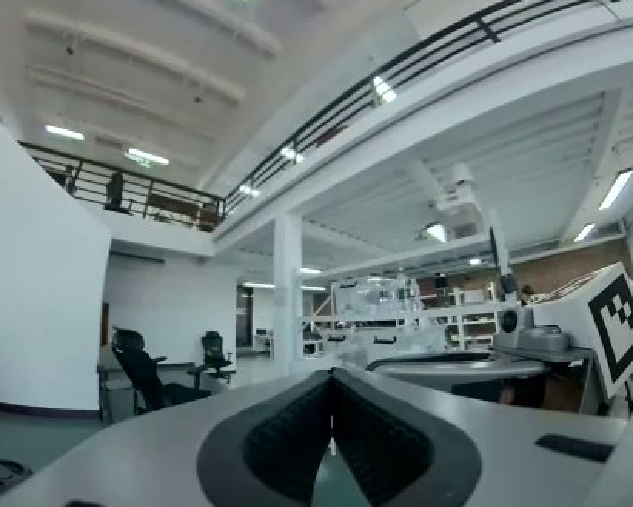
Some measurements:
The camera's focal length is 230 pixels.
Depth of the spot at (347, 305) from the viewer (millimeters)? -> approximately 2106 millimeters
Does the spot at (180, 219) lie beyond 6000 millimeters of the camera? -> no
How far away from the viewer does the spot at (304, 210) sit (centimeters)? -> approximately 290.3 centimeters
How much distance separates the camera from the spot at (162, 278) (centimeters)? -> approximately 476.2 centimeters
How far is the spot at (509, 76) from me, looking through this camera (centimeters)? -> approximately 115.7 centimeters
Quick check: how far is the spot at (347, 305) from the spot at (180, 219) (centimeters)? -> approximately 448.1 centimeters
